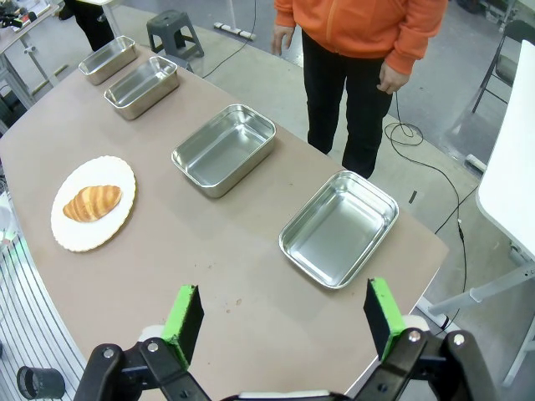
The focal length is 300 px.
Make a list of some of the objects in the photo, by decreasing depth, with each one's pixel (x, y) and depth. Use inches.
1. gray plastic stool: [167, 25], 71.7 in
2. rectangular metal tray: [110, 58], 29.0 in
3. rectangular metal tray: [137, 92], 28.4 in
4. rectangular metal tray: [226, 148], 23.8 in
5. white plate: [73, 236], 20.7 in
6. croissant: [90, 204], 20.5 in
7. white table: [506, 196], 20.3 in
8. rectangular metal tray: [336, 232], 19.9 in

